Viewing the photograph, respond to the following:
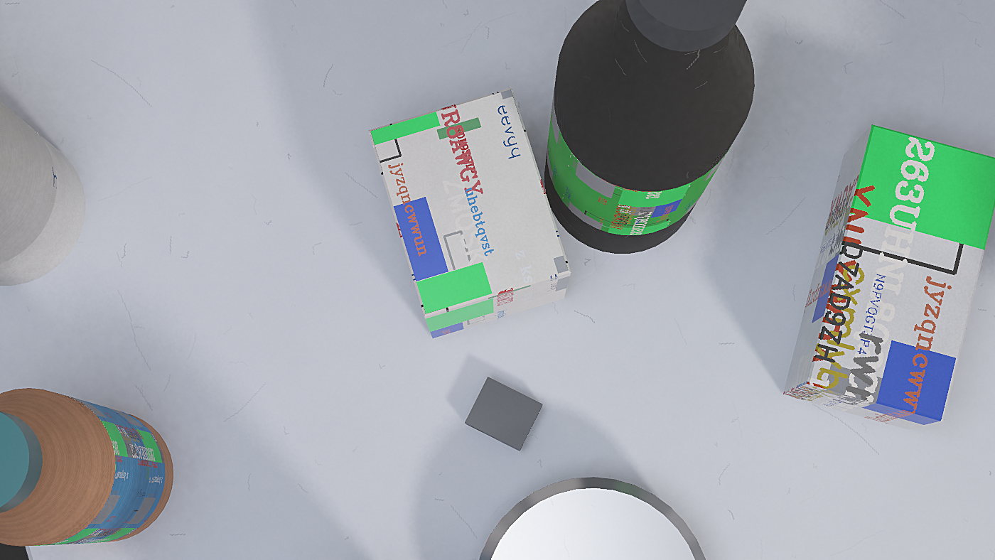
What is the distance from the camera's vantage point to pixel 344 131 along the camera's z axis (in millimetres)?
612

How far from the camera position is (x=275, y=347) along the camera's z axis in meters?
0.60

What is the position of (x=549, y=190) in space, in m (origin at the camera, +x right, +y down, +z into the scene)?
(0.019, -0.034, 0.590)

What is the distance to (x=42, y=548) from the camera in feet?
1.93

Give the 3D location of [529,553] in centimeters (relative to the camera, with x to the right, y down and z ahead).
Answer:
(1.1, 9.7, 55.2)

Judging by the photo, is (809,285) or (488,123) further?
(809,285)

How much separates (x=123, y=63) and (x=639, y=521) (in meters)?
0.27

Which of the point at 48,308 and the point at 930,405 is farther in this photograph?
the point at 48,308

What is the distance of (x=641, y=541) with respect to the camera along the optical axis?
55.3 cm

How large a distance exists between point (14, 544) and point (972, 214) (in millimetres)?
343

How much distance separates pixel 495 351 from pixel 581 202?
85mm

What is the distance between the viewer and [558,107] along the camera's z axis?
18.76 inches

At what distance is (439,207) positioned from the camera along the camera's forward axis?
1.774ft

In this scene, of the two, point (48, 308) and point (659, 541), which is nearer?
point (659, 541)

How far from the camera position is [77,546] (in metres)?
0.59

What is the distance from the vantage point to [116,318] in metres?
0.60

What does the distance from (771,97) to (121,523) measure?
29.3 centimetres
